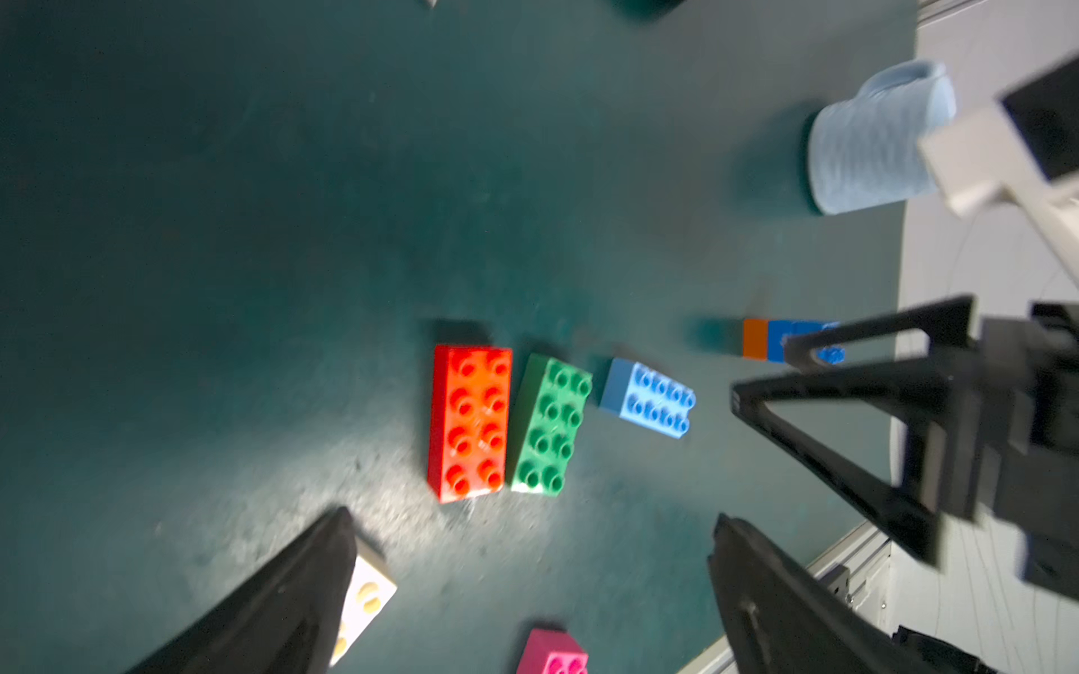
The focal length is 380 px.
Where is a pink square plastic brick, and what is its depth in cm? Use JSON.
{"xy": [552, 651], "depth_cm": 20.3}
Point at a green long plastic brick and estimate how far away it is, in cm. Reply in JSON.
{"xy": [556, 387], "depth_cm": 19.0}
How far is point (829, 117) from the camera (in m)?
0.350
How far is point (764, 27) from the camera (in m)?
0.313
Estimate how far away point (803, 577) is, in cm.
7.2
